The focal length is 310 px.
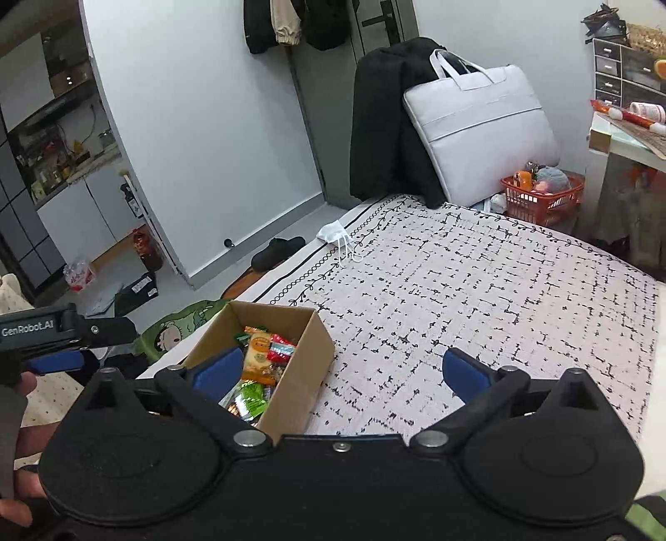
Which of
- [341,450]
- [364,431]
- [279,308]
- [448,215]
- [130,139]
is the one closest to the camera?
[341,450]

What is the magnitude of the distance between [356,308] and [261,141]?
49.91 inches

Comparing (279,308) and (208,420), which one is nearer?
(208,420)

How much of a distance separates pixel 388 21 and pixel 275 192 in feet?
3.417

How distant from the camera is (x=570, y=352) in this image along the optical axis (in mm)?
322

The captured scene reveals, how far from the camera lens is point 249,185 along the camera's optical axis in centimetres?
148.7

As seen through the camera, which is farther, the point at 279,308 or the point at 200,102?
the point at 200,102

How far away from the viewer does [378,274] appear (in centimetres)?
54.0

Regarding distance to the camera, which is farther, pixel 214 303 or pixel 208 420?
pixel 214 303

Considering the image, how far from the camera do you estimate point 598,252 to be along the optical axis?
429mm

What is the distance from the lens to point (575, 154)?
2.261 feet

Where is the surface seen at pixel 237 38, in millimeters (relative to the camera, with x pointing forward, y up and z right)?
(1105, 1121, -497)

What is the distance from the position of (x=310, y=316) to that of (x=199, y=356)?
0.162 m

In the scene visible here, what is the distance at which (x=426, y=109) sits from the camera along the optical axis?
58.0 cm

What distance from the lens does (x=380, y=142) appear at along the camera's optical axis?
2.098 feet

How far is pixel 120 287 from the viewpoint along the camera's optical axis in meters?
1.608

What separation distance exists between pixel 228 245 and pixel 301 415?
1.327m

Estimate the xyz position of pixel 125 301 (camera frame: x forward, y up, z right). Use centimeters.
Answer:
(145.5, -16.1, -123.8)

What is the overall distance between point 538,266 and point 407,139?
375 mm

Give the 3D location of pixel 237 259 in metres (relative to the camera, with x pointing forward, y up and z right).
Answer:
(1.555, 0.073, -0.544)

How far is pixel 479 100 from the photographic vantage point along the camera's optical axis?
578mm

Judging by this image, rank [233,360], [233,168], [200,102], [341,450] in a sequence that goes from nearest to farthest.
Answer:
1. [341,450]
2. [233,360]
3. [200,102]
4. [233,168]

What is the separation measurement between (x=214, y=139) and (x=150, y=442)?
58.81 inches
